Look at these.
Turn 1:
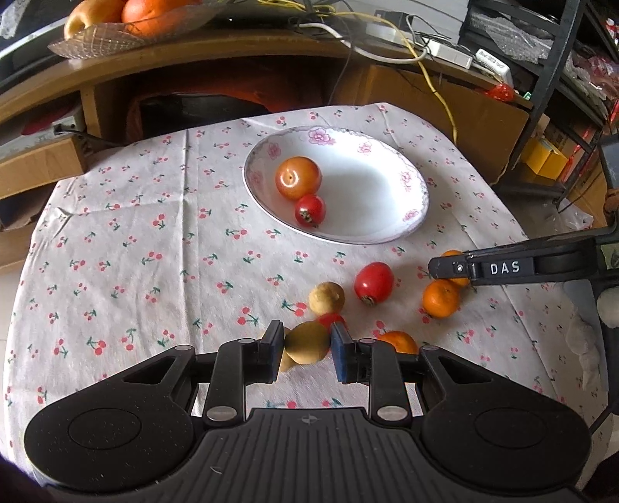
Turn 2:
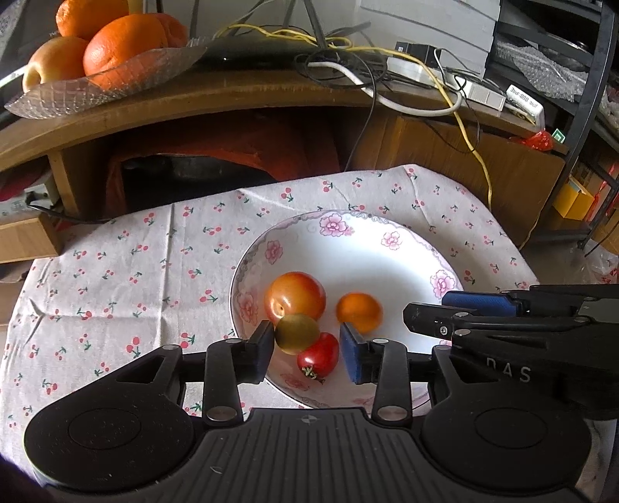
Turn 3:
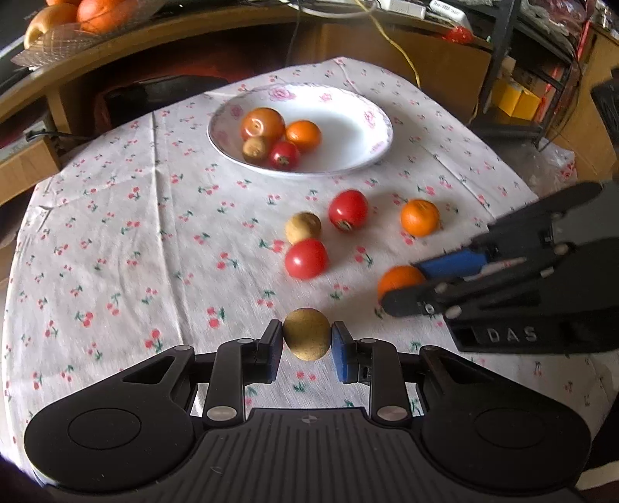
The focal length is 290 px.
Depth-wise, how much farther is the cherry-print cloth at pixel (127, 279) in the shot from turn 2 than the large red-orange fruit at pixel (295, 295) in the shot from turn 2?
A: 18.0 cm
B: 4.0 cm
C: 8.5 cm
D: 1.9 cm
B: 4.0 cm

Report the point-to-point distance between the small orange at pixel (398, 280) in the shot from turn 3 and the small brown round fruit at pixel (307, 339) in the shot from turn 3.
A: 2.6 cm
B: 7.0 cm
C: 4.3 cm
B: 7.0 cm

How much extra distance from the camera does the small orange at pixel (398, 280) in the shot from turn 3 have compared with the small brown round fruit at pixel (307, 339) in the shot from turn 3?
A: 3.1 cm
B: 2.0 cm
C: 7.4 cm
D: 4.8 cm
A: 3.1 cm

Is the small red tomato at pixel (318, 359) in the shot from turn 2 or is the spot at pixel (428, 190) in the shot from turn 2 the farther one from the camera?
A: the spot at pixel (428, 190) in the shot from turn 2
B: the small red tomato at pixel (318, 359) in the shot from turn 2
A: the spot at pixel (428, 190) in the shot from turn 2

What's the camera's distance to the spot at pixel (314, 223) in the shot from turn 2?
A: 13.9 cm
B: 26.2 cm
B: 26.2 cm

